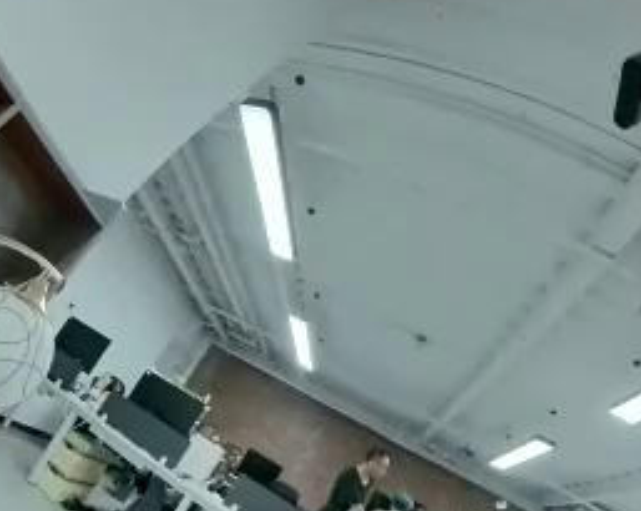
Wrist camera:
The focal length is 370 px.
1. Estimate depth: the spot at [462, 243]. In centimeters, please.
247.0 centimeters
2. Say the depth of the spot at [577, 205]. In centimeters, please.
184.6 centimeters
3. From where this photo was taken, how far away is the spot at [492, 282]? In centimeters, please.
253.2 centimeters
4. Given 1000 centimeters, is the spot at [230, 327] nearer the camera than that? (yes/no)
yes
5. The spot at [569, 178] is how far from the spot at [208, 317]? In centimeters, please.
453.2 centimeters
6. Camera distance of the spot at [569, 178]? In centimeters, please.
178.2 centimeters
